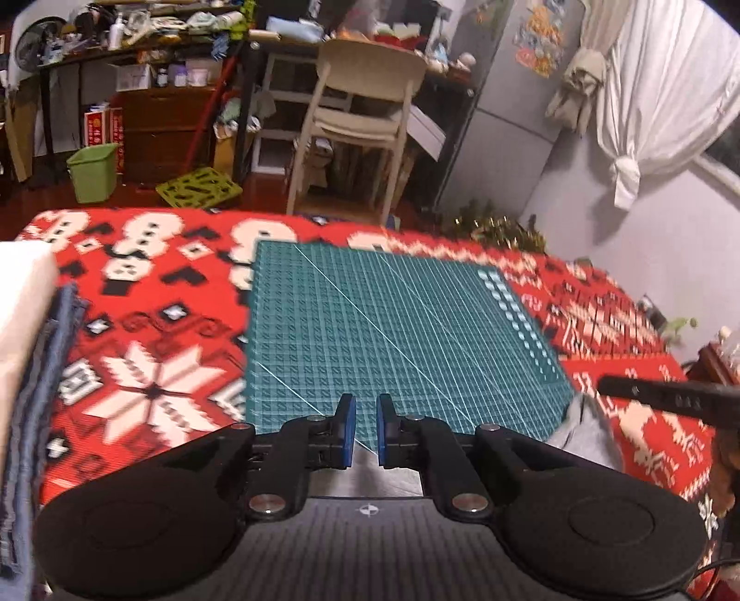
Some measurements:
Operator: What is the true 3D distance from the spot at pixel [112, 108] to the spot at pixel [416, 149]? [inches] Round it. Leave out the unit.
Robot: 60
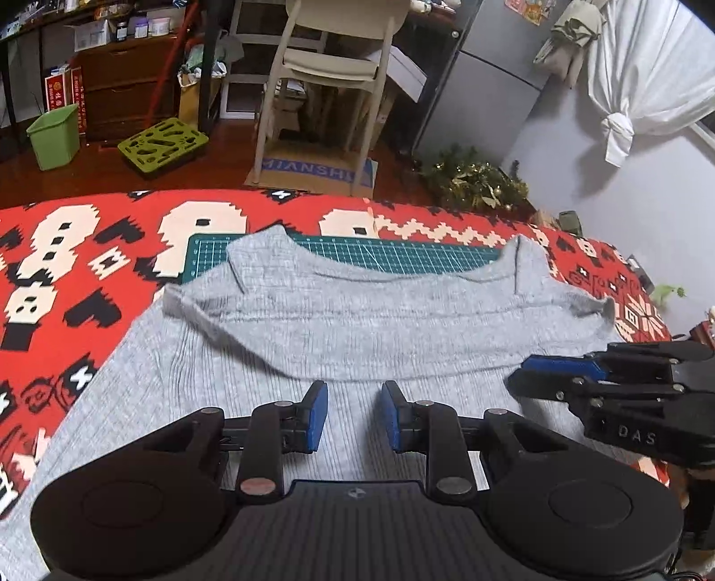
Operator: What is the true 3D distance from the spot at pixel [422, 165] to the spot at pixel [442, 237]? [inches] Round it. Leave out the unit.
Robot: 49
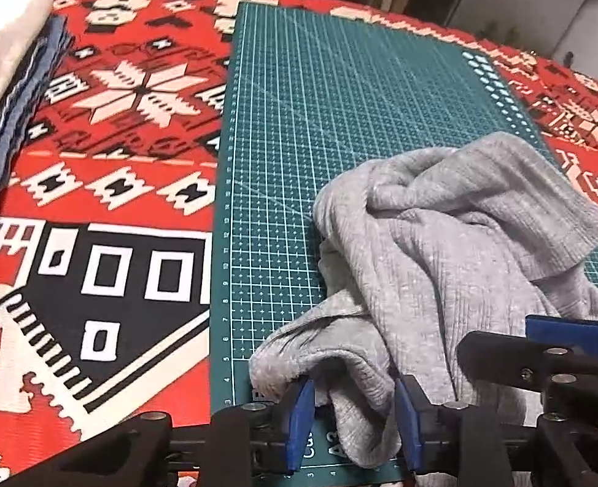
Operator: What is the true 3D distance from the spot at pixel [261, 446] to the spot at pixel [570, 10]? [inches] Round it. Leave out the unit.
Robot: 78
